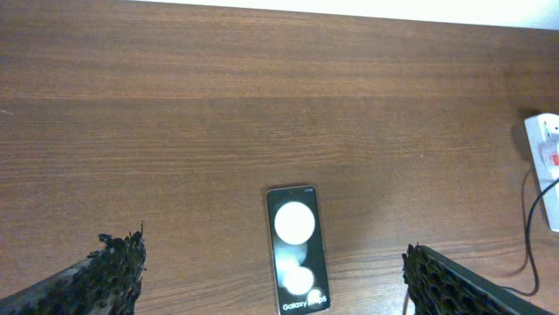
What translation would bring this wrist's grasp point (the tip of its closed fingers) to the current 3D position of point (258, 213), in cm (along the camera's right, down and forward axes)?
(-2.7, 4.1, 28.8)

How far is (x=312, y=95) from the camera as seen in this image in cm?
43.6

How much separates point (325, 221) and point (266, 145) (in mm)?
136

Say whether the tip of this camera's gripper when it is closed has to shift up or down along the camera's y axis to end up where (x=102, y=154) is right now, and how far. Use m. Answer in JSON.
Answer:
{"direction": "up", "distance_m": 0.038}

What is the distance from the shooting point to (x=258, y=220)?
381 millimetres

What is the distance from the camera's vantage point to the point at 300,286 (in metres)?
0.371

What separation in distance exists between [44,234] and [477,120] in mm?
667

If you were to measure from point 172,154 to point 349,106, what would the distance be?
0.273 m

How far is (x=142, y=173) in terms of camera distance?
0.360 m

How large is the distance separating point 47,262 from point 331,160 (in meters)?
0.374

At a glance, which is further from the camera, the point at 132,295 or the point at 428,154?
the point at 428,154

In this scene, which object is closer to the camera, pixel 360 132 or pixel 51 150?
pixel 51 150

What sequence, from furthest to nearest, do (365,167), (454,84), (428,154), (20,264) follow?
(454,84)
(428,154)
(365,167)
(20,264)

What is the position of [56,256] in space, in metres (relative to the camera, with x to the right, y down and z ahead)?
(-0.256, 0.113, 0.321)

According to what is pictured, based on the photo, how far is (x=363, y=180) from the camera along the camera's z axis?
1.403ft

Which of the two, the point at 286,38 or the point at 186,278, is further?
the point at 286,38

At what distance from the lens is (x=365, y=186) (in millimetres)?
426

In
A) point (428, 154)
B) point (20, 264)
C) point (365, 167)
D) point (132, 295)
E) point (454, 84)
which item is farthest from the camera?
point (454, 84)

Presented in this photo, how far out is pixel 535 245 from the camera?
0.477 m

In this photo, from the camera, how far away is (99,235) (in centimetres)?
33.4

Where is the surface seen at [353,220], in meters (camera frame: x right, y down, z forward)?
(0.106, 0.090, 0.411)

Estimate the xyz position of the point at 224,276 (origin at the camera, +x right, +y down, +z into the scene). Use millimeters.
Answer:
(-71, 149, 358)

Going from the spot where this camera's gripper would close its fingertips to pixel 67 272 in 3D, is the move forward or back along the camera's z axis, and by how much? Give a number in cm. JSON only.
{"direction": "back", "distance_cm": 2.6}

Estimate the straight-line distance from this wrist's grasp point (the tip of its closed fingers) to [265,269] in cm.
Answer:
29.7

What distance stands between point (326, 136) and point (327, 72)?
106 mm

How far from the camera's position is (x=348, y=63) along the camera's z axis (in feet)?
1.518

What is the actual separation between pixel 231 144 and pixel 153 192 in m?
0.118
